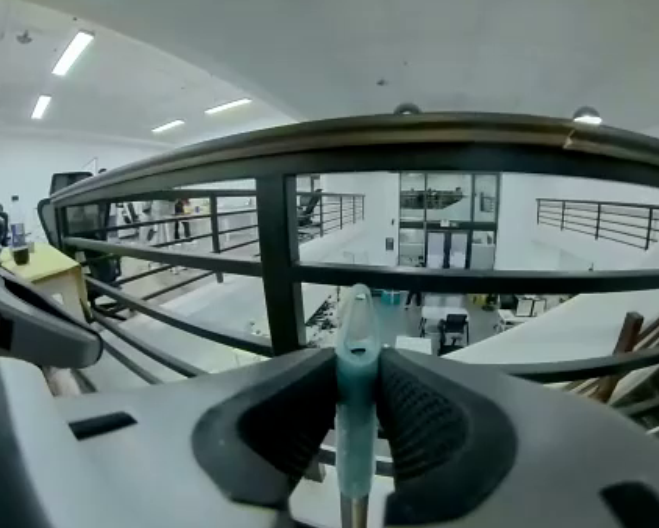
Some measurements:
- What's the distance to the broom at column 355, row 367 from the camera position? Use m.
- 0.102 m
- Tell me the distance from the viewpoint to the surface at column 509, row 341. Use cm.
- 161.1 cm
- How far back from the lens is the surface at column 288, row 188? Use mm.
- 365 mm
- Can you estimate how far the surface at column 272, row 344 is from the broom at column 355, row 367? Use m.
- 0.395 m
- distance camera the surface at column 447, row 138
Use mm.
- 248 mm
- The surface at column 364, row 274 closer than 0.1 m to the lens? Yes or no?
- no
